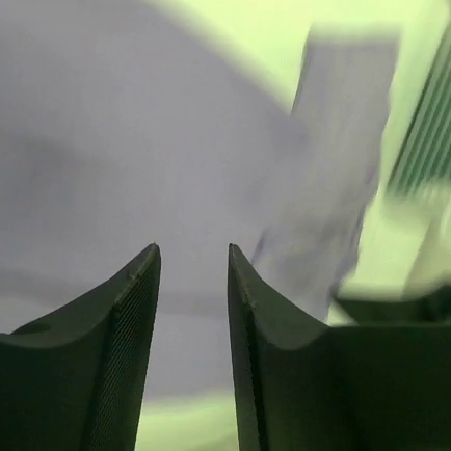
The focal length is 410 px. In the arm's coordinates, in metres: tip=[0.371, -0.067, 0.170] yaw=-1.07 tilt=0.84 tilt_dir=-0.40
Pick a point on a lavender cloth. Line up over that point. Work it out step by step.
Lavender cloth: pixel (58, 131)
Where the gripper would land: (31, 154)
Error right in the image ≈ 0.021 m
Error up in the image ≈ 0.013 m
Image right, in the arm's axes = (cos(yaw), sin(yaw)) = (cos(-1.07), sin(-1.07)) = (0.480, -0.877)
Image up, in the arm's axes = (-sin(yaw), cos(yaw)) = (0.877, 0.480)
Move = error right × image right + error up × image up = 0.021 × (0.480, -0.877) + 0.013 × (0.877, 0.480) = (0.021, -0.012) m
Target = tip + move = (0.371, -0.067) + (0.021, -0.012) = (0.392, -0.079) m
Distance to move = √(0.021² + (-0.012)²) = 0.024 m
Lined up to begin with (within 0.02 m)? 0.024 ≥ 0.02, so no
